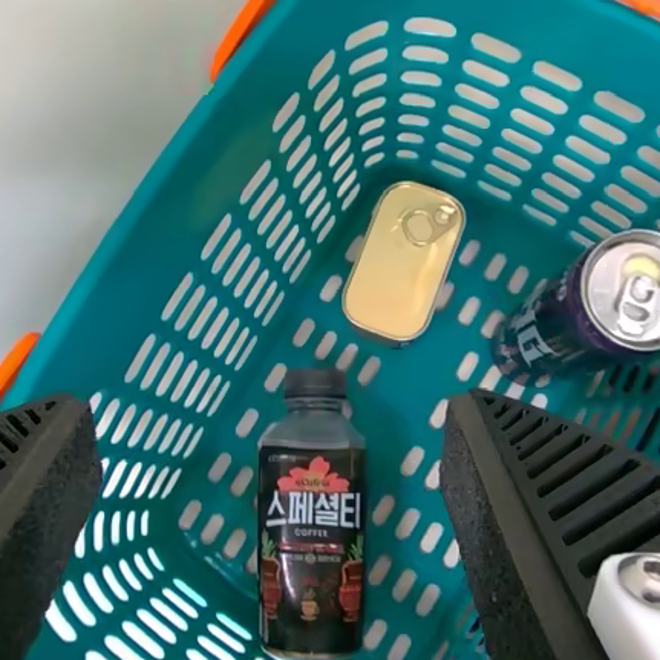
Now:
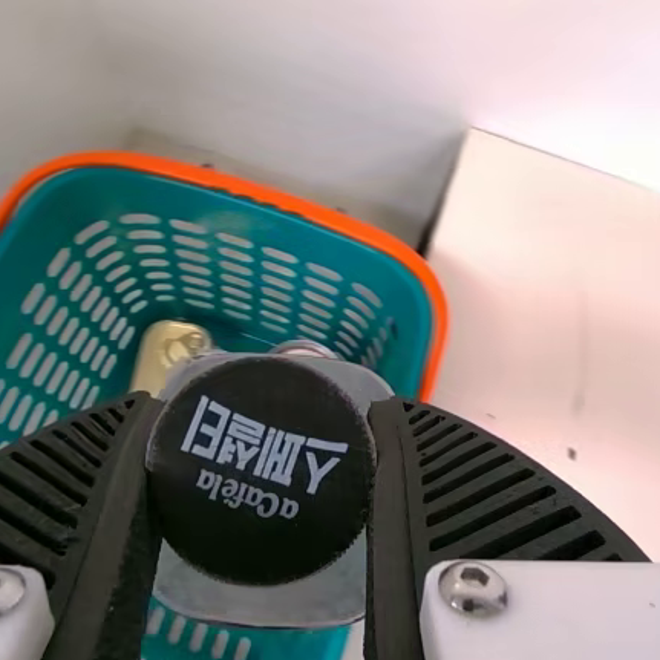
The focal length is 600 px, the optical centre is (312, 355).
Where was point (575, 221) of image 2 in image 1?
out of view
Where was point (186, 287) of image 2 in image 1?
[442, 142]
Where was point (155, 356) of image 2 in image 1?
[391, 225]
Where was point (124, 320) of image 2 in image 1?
[354, 174]
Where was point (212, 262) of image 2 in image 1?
[499, 109]
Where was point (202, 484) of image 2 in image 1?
moved
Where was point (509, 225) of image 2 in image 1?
out of view
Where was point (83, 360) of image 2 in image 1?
[307, 214]
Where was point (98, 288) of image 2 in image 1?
[345, 122]
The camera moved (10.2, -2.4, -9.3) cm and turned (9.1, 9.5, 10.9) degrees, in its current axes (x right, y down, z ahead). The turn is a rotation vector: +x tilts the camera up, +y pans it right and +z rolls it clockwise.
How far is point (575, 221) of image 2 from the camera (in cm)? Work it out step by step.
Match in image 1: out of view, so can't triangulate
Depth ≈ 44.7 cm
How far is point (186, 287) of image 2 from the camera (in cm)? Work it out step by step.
Match in image 1: (442, 142)
Lens distortion: small
With the camera's turn undone = (442, 142) rotated by (-9.1, -9.5, -10.9) degrees = (307, 237)
Disparity in x = 307 - 186 = 121 px
Pixels from centre = 307 - 312 = -5 px
Depth = (focal length · move right - pixels from centre · move ahead) / disparity = (600 · 10.2 - (-5) · (-9.3)) / 121 = (6120 - 46.5) / 121 = 6073.5 / 121 = 50.2 cm
